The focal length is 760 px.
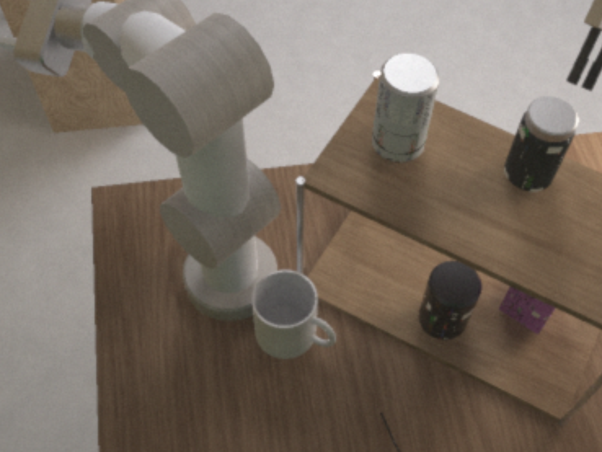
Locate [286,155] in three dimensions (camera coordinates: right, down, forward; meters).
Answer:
(-0.039, -0.195, 2.137)

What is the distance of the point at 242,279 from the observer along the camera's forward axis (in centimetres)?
107.8

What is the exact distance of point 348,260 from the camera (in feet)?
3.793

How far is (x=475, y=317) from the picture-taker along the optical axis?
110.2cm

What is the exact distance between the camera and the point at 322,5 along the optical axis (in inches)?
97.43

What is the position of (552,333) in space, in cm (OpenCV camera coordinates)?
(37.3, 16.0, 108.7)

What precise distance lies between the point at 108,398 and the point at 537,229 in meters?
0.613

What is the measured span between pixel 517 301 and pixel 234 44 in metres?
0.554

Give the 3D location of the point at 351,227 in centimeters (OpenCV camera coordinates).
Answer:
(8.0, 0.3, 118.9)

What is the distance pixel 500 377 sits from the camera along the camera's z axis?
1049mm

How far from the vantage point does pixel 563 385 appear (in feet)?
3.418

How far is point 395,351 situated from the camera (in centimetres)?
108.5

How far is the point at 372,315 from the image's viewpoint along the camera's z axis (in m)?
1.104

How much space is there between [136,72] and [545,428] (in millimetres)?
710

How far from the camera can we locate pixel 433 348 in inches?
42.32

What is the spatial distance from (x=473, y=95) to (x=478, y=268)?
5.010 feet

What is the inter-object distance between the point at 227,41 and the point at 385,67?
0.589 ft
